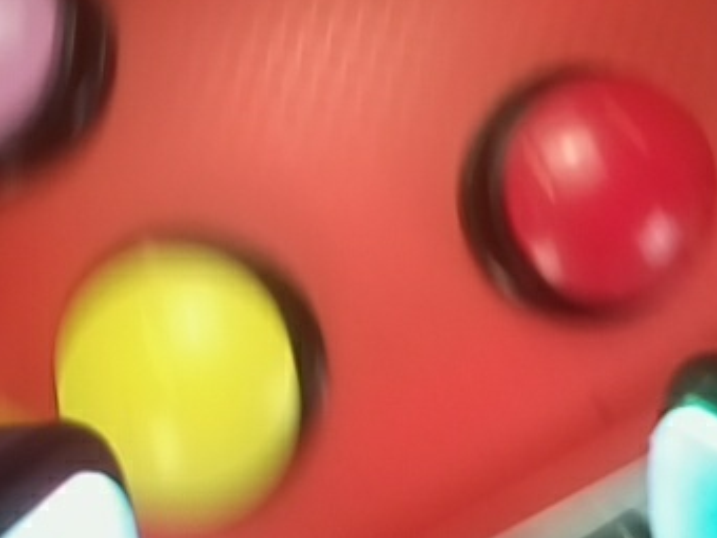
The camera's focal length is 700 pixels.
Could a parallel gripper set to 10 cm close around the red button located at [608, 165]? yes
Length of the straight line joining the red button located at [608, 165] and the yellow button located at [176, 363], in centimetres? I'd say 14.3 cm.
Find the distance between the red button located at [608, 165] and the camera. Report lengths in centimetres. Estimated at 21.4 cm.
